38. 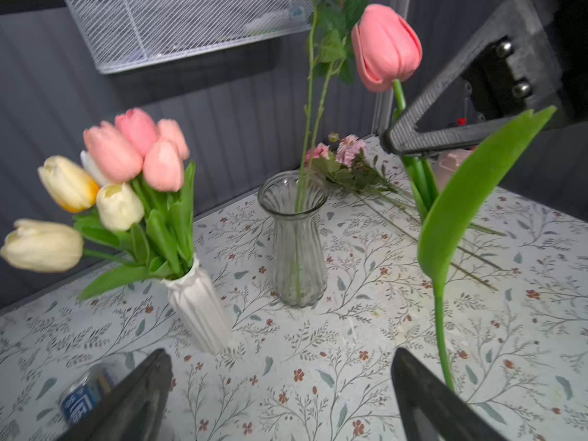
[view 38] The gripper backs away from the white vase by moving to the right.
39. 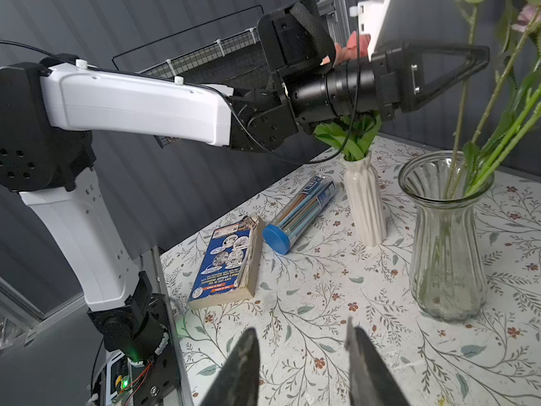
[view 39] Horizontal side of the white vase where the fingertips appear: left
